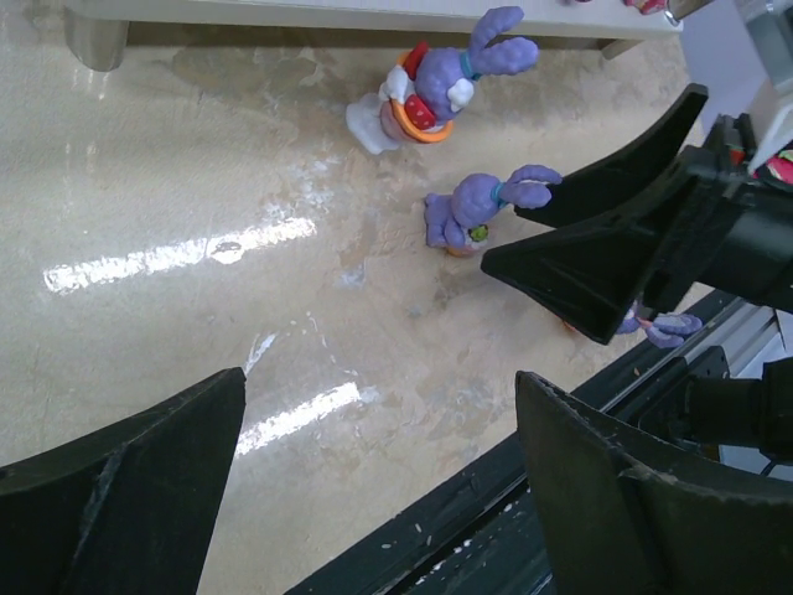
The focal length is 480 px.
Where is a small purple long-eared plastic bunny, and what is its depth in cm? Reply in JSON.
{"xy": [480, 195], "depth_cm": 28.0}
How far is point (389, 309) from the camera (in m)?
0.30
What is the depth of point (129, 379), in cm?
21.2
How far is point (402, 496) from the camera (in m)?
0.29
